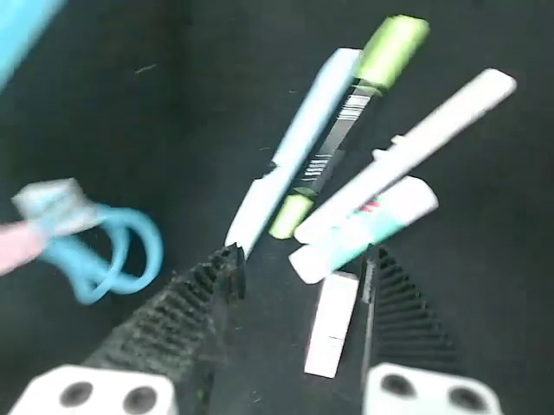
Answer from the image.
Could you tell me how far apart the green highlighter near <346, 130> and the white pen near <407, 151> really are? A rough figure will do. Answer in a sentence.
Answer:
It comes to 4 centimetres.
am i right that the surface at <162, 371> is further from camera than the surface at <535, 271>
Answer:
No.
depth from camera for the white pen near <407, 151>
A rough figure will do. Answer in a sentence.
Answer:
It's roughly 22 centimetres from the lens.
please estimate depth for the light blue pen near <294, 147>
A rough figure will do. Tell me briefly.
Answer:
Approximately 23 centimetres.
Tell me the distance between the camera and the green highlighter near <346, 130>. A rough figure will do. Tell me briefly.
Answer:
23 centimetres or so.
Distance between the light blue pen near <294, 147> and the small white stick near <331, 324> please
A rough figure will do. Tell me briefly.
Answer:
Approximately 11 centimetres.
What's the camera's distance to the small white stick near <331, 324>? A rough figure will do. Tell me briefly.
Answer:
Around 23 centimetres.
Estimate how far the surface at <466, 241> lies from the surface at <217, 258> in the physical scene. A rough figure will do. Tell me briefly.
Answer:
Looks like 17 centimetres.
